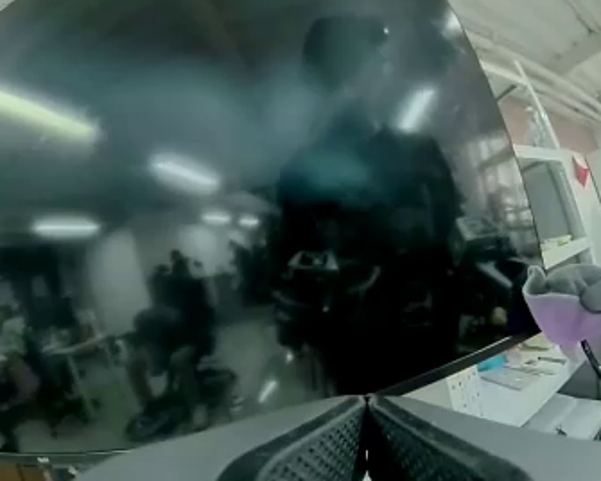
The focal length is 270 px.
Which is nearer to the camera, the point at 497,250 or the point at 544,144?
the point at 497,250

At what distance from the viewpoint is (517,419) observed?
0.539 meters

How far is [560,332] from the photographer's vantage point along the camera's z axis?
19.2 cm

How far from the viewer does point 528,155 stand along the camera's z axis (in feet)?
2.855

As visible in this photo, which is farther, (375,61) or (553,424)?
(553,424)

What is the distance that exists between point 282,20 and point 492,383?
1.176 metres

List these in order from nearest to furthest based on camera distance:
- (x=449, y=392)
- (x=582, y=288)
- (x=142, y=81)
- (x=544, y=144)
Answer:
(x=582, y=288)
(x=142, y=81)
(x=449, y=392)
(x=544, y=144)

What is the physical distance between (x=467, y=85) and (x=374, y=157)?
181mm

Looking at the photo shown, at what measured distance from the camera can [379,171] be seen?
10.17 inches

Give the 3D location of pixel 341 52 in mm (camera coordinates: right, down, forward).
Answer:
(37, -212, 274)

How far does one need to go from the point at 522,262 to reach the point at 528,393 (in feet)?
2.539

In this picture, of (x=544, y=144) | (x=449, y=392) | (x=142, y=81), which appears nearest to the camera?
(x=142, y=81)

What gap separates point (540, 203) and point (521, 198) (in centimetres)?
116.4

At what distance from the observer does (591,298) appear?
156 mm

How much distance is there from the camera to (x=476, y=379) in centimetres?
54.5

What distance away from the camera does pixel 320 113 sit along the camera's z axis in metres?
0.261

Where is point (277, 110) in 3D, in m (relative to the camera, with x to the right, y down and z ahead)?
(-0.026, -0.126, 0.258)

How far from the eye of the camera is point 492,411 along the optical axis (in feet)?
1.995

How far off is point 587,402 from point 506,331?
148.8 centimetres

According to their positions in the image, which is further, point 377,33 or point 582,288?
point 377,33

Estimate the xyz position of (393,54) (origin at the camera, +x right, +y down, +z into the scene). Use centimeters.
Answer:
(10.0, -22.5, 27.9)

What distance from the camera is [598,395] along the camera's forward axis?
74.2 centimetres

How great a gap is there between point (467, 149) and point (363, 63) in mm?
155
